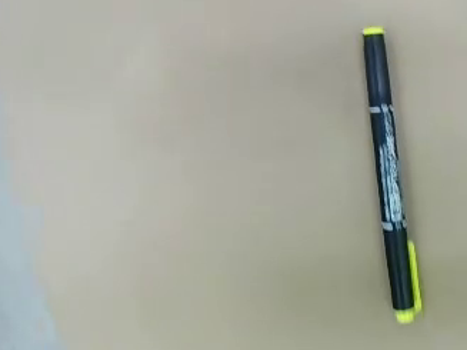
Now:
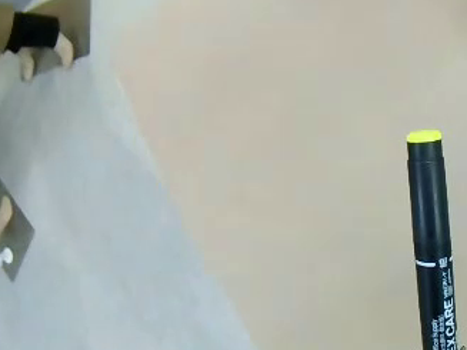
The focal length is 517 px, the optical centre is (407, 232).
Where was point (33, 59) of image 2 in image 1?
out of view
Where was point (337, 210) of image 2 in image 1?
[213, 76]
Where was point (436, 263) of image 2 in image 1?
moved
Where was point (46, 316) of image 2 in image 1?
out of view
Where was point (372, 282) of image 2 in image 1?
[235, 231]
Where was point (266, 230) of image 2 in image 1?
[85, 75]
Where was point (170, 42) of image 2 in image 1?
out of view
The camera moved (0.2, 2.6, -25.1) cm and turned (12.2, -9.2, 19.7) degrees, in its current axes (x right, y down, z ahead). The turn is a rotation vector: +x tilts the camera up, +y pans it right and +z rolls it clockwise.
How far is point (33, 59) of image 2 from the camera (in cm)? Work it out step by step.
Same point in image 1: out of view, so can't triangulate
Estimated depth ≈ 146.9 cm
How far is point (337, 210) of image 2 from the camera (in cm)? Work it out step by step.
Same point in image 1: (213, 76)
Lens distortion: too large to triangulate
Estimated depth ≈ 49.5 cm
